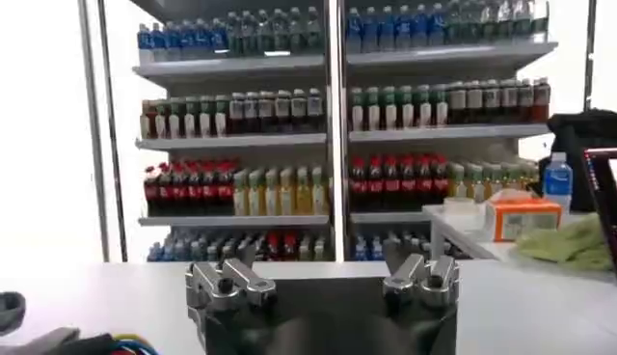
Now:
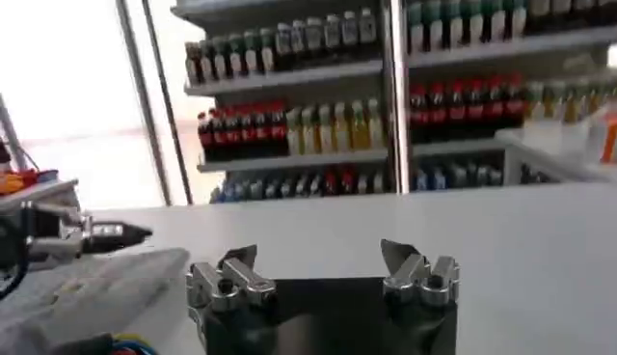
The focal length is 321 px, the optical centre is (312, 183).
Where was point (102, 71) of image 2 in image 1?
[55, 116]
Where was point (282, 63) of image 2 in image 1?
[234, 127]
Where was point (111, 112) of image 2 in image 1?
[57, 156]
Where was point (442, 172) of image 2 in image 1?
[379, 239]
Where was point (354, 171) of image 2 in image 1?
[296, 234]
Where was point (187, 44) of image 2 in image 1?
[144, 102]
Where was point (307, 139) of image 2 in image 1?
[252, 200]
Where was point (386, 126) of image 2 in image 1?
[327, 193]
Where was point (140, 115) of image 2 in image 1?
[89, 162]
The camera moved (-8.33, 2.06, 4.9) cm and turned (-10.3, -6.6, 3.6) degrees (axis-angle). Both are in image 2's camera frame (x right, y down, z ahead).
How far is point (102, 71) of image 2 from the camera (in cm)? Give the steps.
In image 1: (55, 116)
Lens distortion: small
With the camera's turn undone = (55, 116) rotated by (10.3, 6.6, -3.6) degrees = (95, 76)
Shift in x = 95 - 102 = -7 px, too small to triangulate
Depth by eye ≈ 213.6 cm
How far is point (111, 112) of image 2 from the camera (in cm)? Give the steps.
In image 1: (57, 156)
Lens distortion: small
With the camera's turn undone = (57, 156) rotated by (10.3, 6.6, -3.6) degrees = (104, 115)
Shift in x = 104 - 111 = -7 px, too small to triangulate
Depth by eye ≈ 221.9 cm
